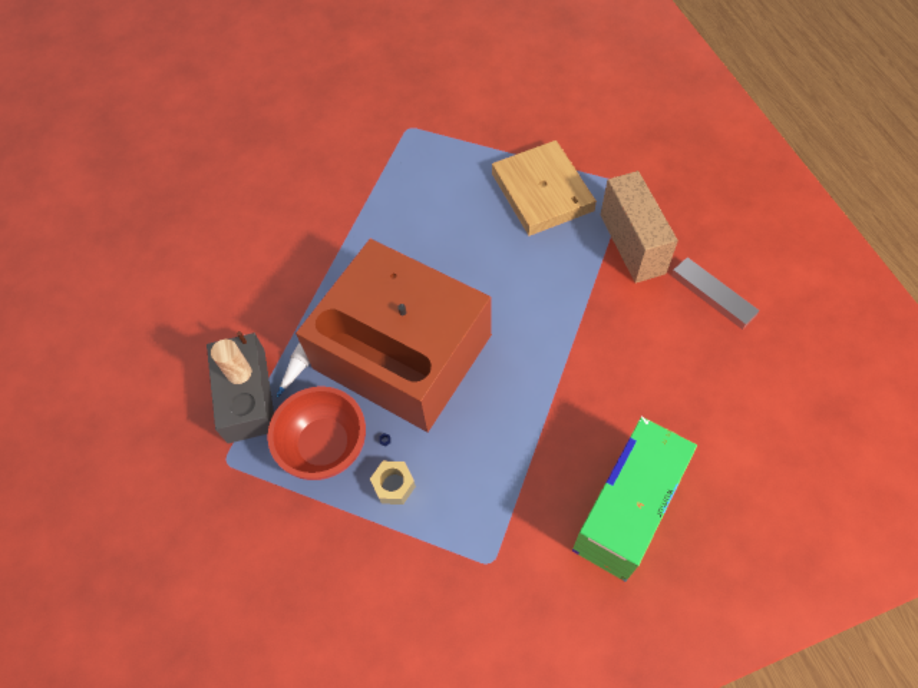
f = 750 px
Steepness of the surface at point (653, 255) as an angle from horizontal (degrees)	89
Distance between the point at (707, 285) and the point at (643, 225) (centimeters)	8.7
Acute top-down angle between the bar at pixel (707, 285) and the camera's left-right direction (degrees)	47
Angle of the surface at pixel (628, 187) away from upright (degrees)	90
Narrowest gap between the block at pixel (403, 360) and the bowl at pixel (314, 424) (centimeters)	1.3
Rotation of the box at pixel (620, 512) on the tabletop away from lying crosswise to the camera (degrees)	59
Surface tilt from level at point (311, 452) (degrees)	0
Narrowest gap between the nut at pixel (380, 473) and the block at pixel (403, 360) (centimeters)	3.7
